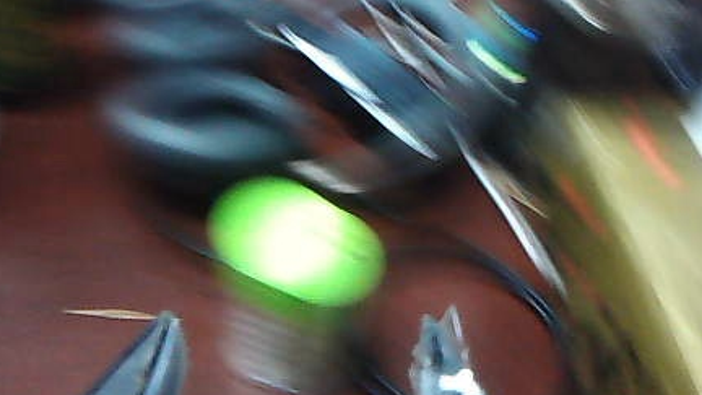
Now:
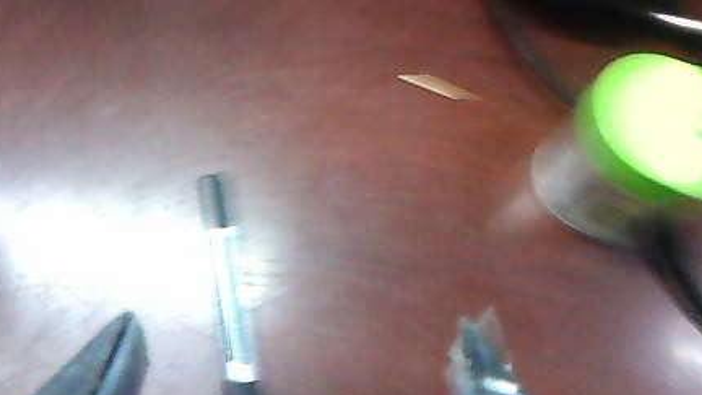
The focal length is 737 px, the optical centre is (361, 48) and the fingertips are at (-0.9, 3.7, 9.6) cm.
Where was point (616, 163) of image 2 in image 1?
[279, 297]
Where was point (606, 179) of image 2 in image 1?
[286, 320]
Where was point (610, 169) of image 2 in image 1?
[280, 307]
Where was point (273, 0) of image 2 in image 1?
out of view
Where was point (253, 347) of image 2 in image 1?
out of view
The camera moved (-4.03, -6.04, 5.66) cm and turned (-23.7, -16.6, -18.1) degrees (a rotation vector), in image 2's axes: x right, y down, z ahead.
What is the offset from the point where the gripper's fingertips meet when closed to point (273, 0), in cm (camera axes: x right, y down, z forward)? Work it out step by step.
Match in image 1: out of view, so can't triangulate
Depth ≈ 35.2 cm
Right of the camera = (x - centre x) * depth / focal length = (273 - 361) * 35.2 / 737 = -4.2 cm
Down from the camera = (y - centre y) * depth / focal length = (0 - 48) * 35.2 / 737 = -2.3 cm
Offset = (right, down, depth) - fingertips = (-4.2, -2.3, 35.2) - (-0.9, 3.7, 9.6) = (-3.3, -6.0, 25.6) cm
Would the fingertips close on that exact spot? no
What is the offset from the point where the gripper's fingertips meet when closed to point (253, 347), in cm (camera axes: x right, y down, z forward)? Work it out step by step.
Match in image 1: out of view, so can't triangulate
Depth ≈ 28.0 cm
Right of the camera = (x - centre x) * depth / focal length = (253 - 361) * 28.0 / 737 = -4.1 cm
Down from the camera = (y - centre y) * depth / focal length = (347 - 48) * 28.0 / 737 = 11.4 cm
Offset = (right, down, depth) - fingertips = (-4.1, 11.4, 28.0) - (-0.9, 3.7, 9.6) = (-3.2, 7.7, 18.4) cm
Would the fingertips close on that exact spot? no
